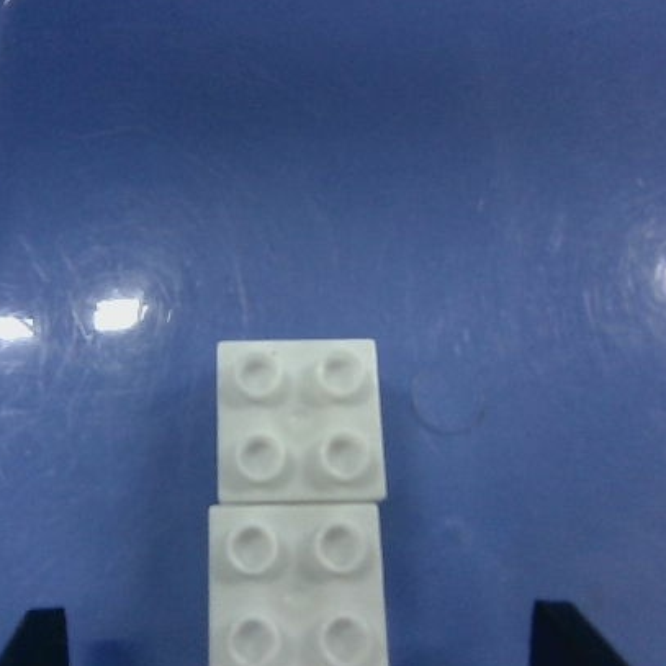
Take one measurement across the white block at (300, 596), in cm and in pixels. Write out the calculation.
Actual size ~ 3.1 cm
Edge pixels: (210, 596), (383, 596)
Apparent size = 383 - 210 = 173 px
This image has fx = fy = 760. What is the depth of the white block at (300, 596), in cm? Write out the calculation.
Depth = focal length * actual size / apparent size = 760 * 3.1 / 173 = 13.6 cm
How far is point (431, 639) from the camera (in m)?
0.152
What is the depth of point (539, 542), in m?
0.158
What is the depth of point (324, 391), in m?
0.146
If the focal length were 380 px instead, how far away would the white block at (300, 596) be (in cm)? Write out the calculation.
Depth = focal length * actual size / apparent size = 380 * 3.1 / 173 = 6.8 cm
